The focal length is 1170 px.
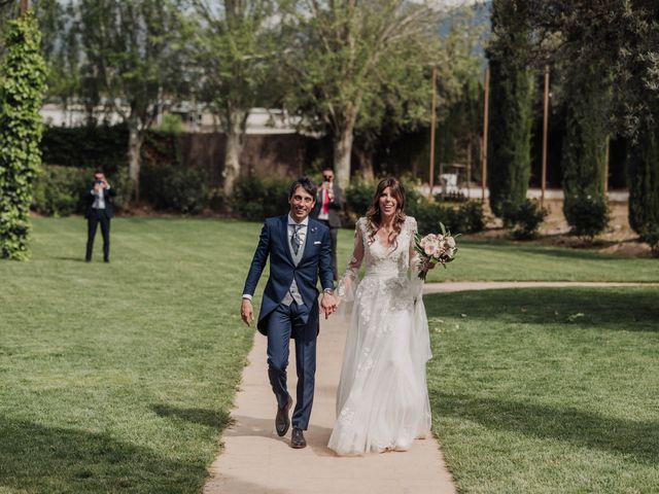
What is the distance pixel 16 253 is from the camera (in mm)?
24938

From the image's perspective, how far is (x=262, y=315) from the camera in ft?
28.1

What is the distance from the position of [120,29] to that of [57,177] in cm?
694

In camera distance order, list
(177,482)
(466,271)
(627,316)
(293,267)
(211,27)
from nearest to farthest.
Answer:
1. (177,482)
2. (293,267)
3. (627,316)
4. (466,271)
5. (211,27)

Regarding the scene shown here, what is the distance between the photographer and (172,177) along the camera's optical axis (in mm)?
45531

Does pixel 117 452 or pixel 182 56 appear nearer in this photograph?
pixel 117 452

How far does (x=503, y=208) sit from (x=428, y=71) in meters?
10.9

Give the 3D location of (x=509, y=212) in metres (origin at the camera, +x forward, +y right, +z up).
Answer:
(35.62, 5.48, 1.05)

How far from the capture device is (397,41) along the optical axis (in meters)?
42.8

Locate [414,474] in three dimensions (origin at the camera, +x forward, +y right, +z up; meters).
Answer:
(7.59, 0.55, -1.48)

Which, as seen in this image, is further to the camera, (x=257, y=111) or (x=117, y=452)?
(x=257, y=111)

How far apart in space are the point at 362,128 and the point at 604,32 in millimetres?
29110

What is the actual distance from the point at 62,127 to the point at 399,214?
4148 cm

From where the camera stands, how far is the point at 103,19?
46.3m

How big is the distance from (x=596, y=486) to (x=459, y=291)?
1346 cm

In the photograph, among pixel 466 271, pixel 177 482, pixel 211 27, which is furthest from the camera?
pixel 211 27

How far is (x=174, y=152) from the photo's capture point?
48.7 m

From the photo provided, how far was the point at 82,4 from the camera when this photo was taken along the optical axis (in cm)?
4769

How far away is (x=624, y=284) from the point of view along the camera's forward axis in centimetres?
2256

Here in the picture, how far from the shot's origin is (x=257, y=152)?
157 ft

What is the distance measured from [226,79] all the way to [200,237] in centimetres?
1160

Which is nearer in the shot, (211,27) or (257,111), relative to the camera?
(211,27)

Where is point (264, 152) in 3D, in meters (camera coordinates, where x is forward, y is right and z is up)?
(47.78, -2.68, 3.86)
